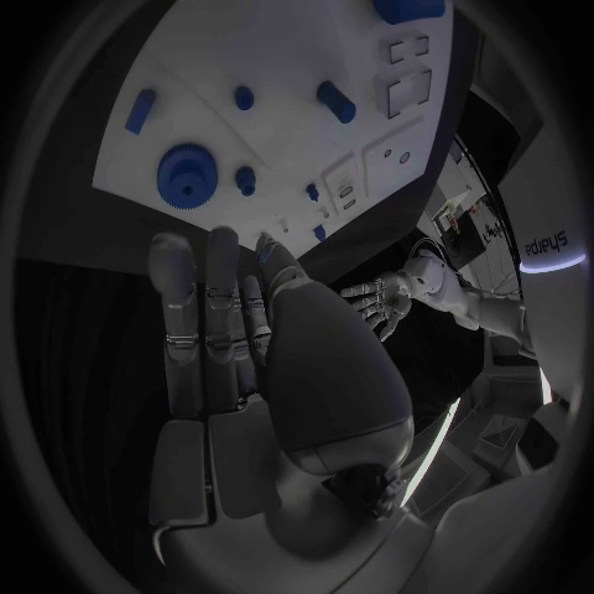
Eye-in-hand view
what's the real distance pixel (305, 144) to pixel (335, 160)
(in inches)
2.4 in.

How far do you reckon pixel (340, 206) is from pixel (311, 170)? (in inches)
4.0 in.

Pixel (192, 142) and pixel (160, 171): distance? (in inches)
1.4 in.

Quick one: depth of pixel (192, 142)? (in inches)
4.3 in.

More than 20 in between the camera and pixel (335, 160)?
Nope.

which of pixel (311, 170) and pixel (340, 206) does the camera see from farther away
Pixel (340, 206).

